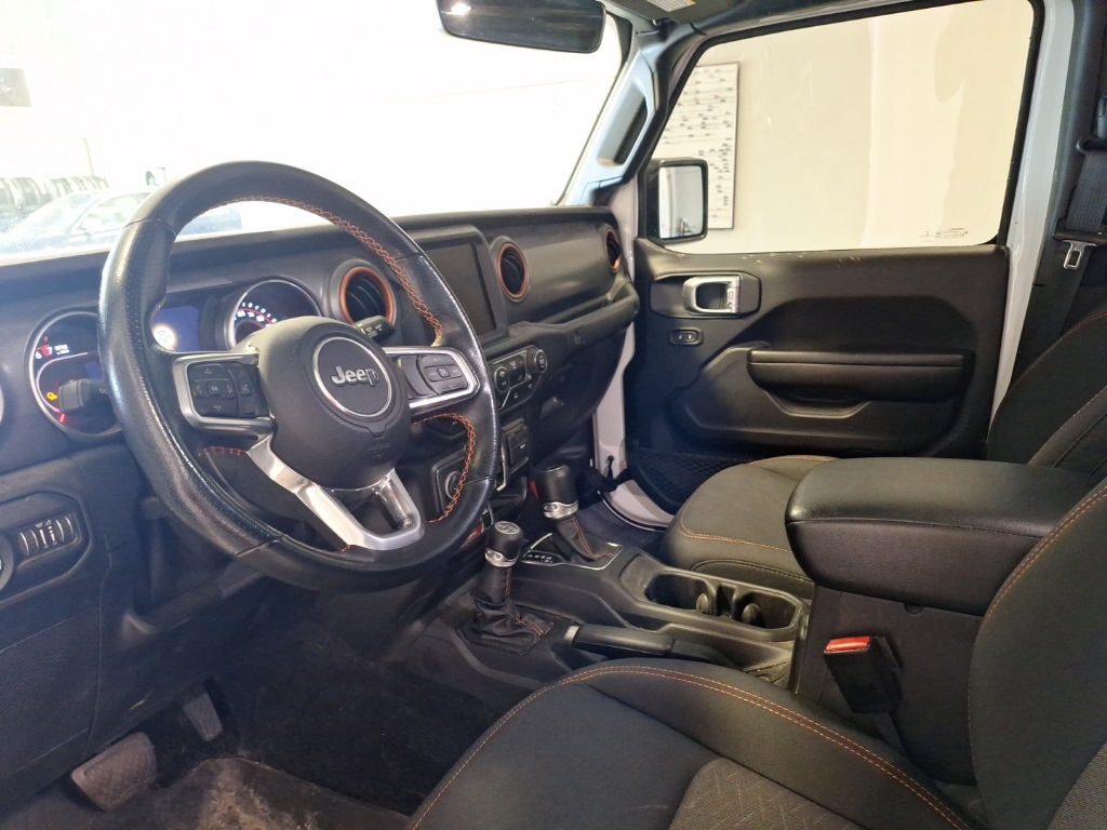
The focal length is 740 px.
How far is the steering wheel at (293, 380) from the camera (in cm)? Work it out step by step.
Edges: (299, 168), (299, 587)
True size ≈ 36.8 cm
Apparent size = 587 − 168 = 419 px
Distance = focal length × true size ÷ apparent size = 740 × 36.8 ÷ 419 = 65.0 cm
